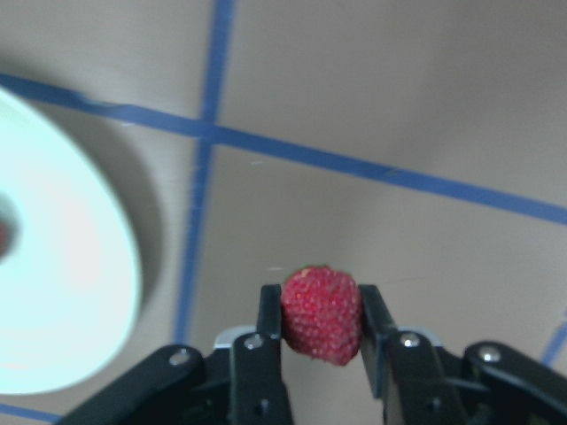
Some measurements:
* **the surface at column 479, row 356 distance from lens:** 10.4 centimeters.
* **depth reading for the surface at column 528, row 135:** 21.3 centimeters.
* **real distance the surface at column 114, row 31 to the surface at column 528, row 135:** 21.1 centimeters.
